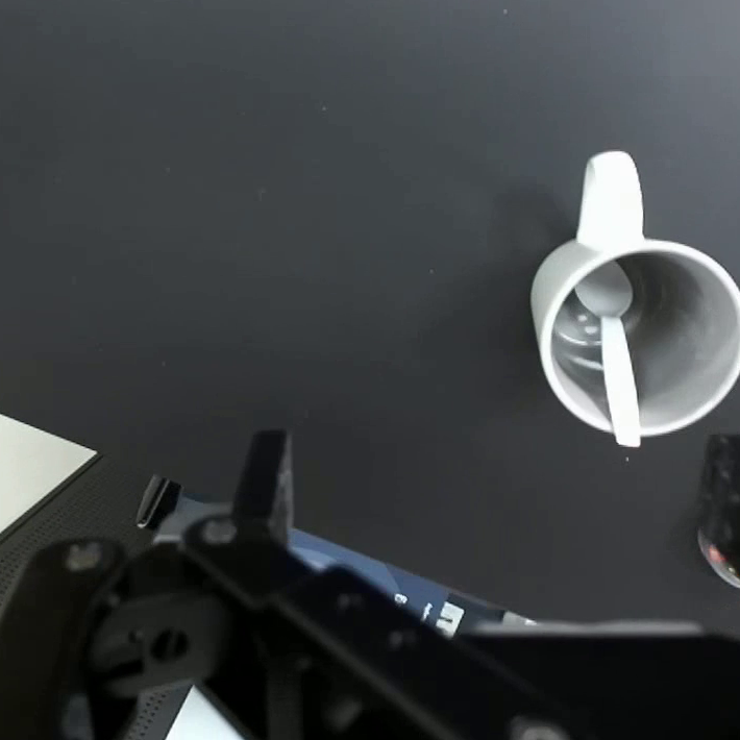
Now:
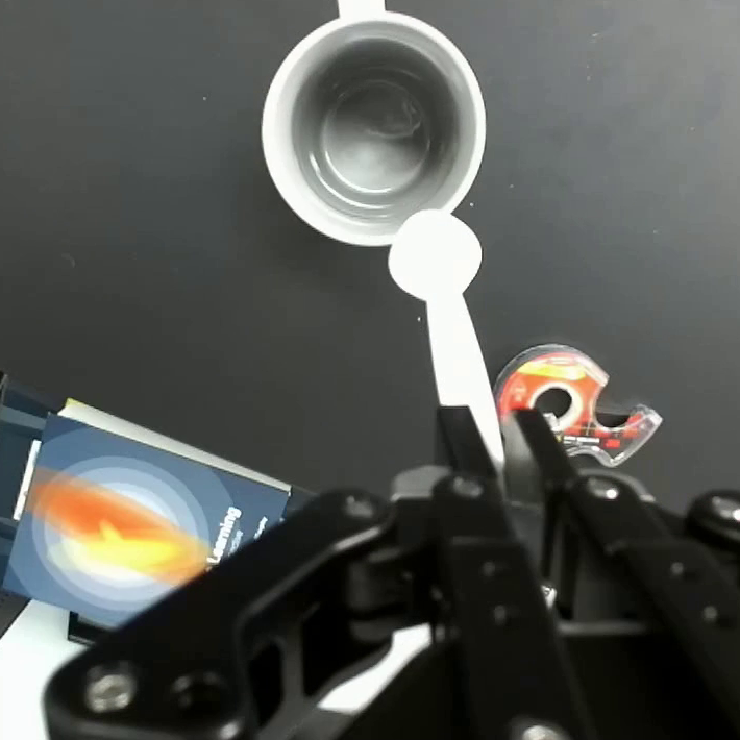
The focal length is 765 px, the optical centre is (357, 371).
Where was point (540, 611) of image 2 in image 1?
on the gripper
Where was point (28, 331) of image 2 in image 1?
hidden
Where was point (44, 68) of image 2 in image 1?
[286, 252]
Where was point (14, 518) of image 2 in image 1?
hidden
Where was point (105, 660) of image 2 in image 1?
on the gripper
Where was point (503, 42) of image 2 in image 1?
[712, 216]
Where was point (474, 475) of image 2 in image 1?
on the gripper
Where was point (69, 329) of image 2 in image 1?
[298, 474]
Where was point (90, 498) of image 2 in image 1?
hidden
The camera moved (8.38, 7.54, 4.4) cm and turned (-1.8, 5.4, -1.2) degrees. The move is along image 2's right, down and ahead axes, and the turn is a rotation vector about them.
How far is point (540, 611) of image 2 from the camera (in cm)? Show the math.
Same point in image 1: it moves with the camera, so can't triangulate
Estimated depth ~ 9.0 cm
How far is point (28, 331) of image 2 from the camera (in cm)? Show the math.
Same point in image 1: hidden, so can't triangulate
Estimated depth ~ 45.6 cm
